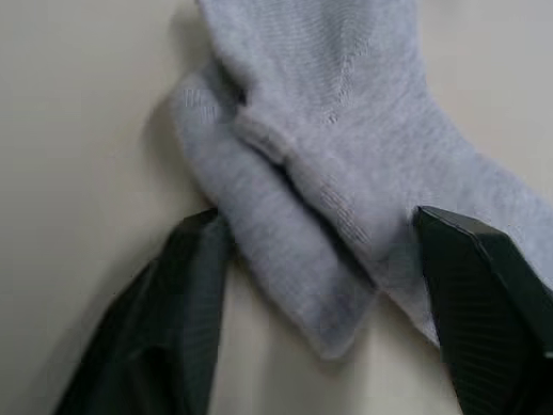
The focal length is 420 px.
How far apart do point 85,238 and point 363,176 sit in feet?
0.209

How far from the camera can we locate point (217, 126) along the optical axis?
92 millimetres

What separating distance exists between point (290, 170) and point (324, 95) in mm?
27

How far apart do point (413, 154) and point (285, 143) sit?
4.5 cm

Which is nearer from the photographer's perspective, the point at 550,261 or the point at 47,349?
the point at 47,349

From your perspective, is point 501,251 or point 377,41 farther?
point 377,41

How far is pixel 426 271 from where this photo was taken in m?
0.086

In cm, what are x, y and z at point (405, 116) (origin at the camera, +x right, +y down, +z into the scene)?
(3.7, -2.6, 11.8)

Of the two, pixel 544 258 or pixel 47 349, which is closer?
pixel 47 349

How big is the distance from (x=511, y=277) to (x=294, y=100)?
0.198 ft

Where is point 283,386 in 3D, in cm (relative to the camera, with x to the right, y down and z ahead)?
(0.2, 3.9, 9.0)

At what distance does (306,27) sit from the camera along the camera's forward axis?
0.360ft

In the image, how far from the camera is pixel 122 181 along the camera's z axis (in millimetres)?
93

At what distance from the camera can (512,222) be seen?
0.391 ft

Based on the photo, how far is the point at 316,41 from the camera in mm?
110

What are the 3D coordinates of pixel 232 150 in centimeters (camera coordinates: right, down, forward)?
(-0.9, -1.2, 9.0)

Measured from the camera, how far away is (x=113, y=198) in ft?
0.302

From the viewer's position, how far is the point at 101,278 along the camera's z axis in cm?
8.7

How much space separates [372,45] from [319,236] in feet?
0.195

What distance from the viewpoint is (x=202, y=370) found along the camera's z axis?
0.070 meters

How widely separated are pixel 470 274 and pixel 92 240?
0.244 ft
